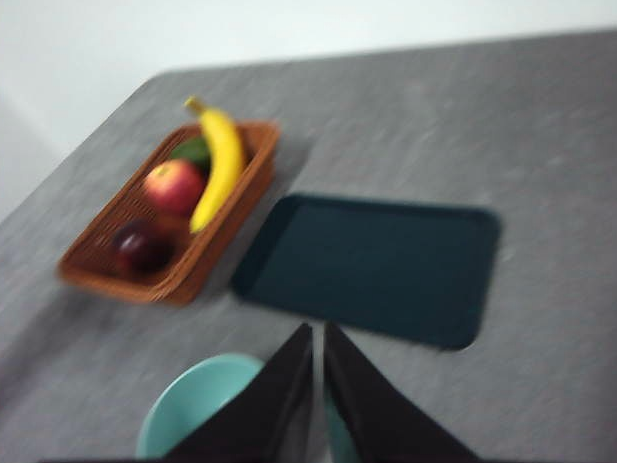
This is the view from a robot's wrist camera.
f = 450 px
The distance between the lens and the spot at pixel (589, 108) is 0.508 m.
Of the spot at pixel (48, 158) and the spot at pixel (377, 232), the camera is farther from the spot at pixel (48, 158).
The real-world distance between the spot at pixel (48, 158) and the spot at pixel (332, 66) is approximately 0.858 m.
